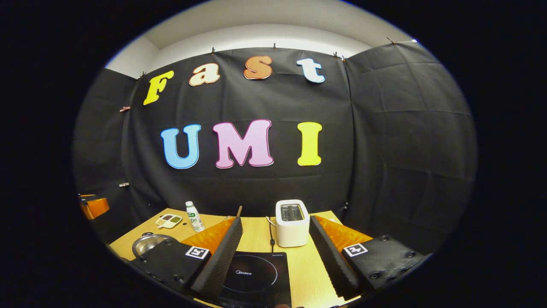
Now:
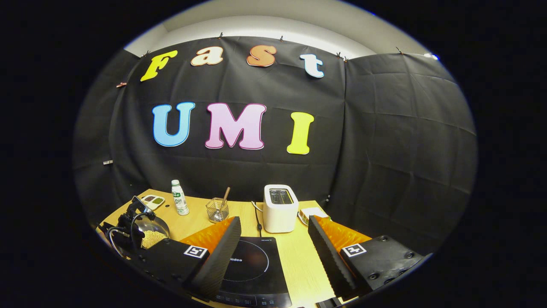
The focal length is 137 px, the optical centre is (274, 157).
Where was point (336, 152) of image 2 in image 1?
[350, 158]
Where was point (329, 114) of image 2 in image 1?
[337, 119]
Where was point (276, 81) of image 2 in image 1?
[277, 93]
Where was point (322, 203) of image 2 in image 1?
[339, 212]
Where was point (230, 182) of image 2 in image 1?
[244, 199]
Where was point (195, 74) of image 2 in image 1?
[195, 95]
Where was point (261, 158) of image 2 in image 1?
[272, 174]
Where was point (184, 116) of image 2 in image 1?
[192, 138]
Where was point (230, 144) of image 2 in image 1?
[240, 163]
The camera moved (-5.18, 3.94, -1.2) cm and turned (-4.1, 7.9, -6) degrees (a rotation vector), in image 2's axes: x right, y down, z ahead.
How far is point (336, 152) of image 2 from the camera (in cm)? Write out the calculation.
Same point in image 1: (350, 158)
Lens distortion: too large to triangulate
Depth ≈ 99.5 cm
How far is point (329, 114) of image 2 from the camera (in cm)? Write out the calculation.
Same point in image 1: (337, 119)
Lens distortion: too large to triangulate
Depth ≈ 92.1 cm
